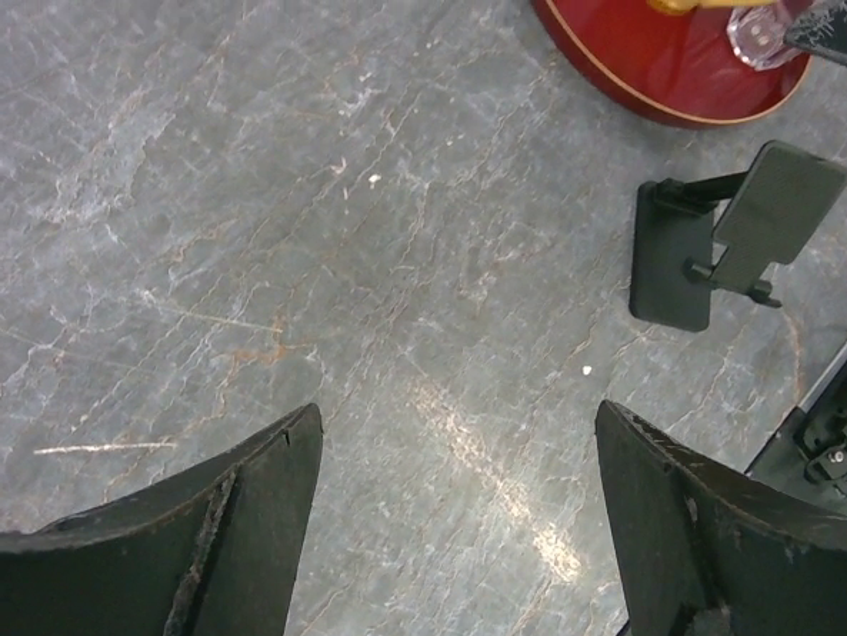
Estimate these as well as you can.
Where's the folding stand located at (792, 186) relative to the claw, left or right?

For the folding stand located at (792, 186), it's right.

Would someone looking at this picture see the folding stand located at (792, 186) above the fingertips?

Yes.

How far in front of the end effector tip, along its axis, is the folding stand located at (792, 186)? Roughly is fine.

The folding stand located at (792, 186) is 8 in ahead.

